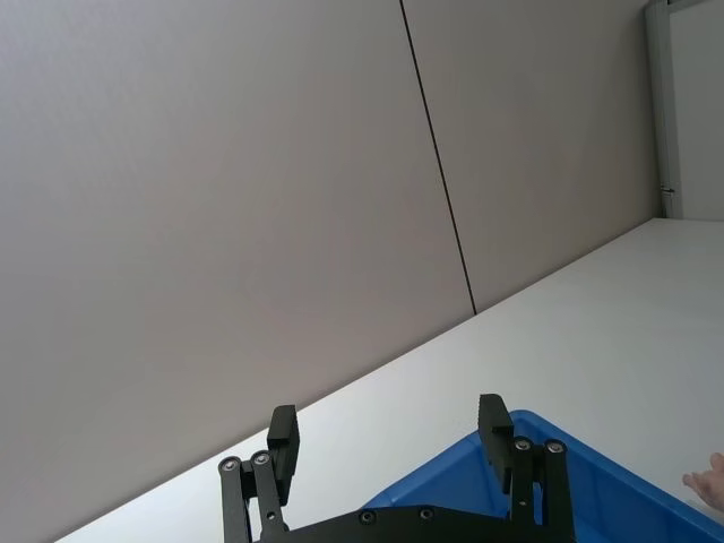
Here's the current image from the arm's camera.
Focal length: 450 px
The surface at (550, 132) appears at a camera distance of 26.5 inches.
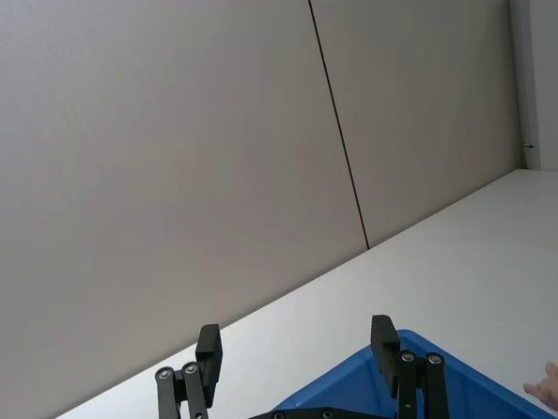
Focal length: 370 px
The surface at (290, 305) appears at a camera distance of 22.1 inches.
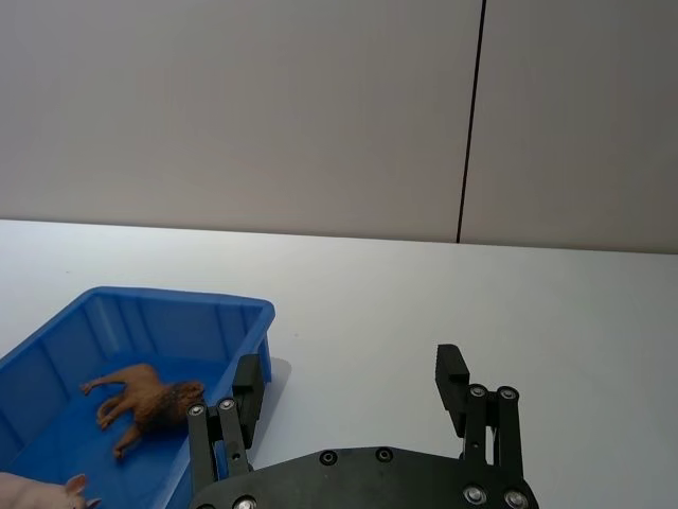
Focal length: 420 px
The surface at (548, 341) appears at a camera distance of 15.8 inches.
